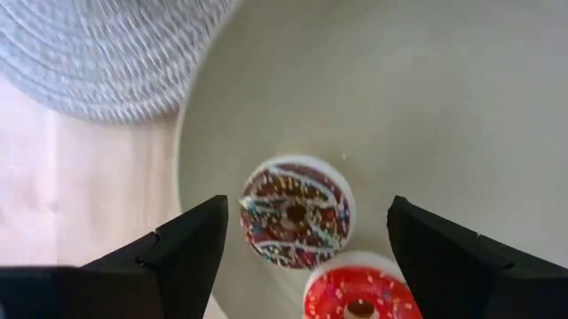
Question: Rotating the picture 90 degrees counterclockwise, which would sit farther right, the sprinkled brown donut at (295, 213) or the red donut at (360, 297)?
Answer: the red donut

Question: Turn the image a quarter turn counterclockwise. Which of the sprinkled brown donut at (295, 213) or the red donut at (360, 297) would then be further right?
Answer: the red donut

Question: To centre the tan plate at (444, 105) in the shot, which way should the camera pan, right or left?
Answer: right

